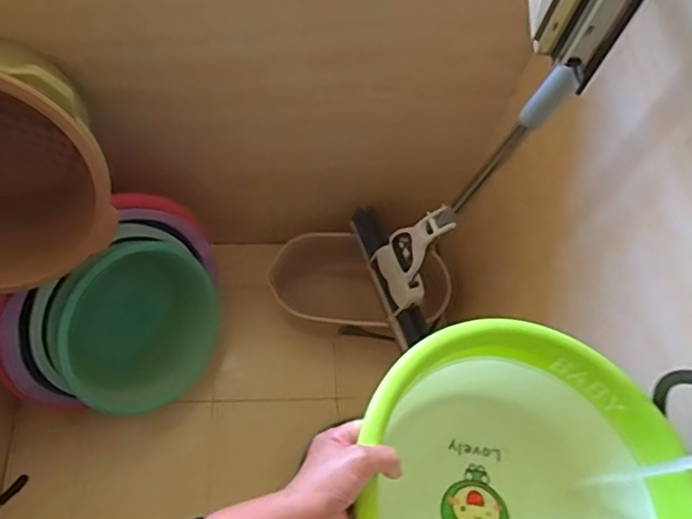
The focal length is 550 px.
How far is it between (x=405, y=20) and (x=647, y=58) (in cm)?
42.7

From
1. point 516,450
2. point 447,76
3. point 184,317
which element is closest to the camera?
point 516,450

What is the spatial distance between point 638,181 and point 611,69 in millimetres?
171

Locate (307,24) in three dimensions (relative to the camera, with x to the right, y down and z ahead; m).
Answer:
(-0.072, -0.420, 0.989)

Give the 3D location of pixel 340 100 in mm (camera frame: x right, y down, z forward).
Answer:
(-13, -327, 1139)

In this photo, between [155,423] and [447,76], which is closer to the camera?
[447,76]

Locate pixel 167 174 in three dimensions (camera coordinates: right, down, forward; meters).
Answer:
(-0.457, -0.217, 1.375)

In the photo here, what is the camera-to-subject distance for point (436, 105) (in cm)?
111.1

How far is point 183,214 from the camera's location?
120.4 cm

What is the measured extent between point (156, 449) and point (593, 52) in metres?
1.145

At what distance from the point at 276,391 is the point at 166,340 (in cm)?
29.1

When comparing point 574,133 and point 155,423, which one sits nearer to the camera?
point 574,133

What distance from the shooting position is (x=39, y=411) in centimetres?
120.2

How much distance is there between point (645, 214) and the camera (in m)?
0.687

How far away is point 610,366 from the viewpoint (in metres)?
0.592

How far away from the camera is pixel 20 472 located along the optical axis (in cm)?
116.6

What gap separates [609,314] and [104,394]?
0.958 meters

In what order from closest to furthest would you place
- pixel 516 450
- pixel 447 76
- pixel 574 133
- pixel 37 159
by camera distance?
pixel 516 450, pixel 574 133, pixel 37 159, pixel 447 76

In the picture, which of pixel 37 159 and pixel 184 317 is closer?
pixel 37 159

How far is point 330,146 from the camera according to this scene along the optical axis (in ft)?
4.063

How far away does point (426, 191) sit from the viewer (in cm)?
125.6

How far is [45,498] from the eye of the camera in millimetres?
1158

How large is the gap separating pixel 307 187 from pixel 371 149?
7.90 inches
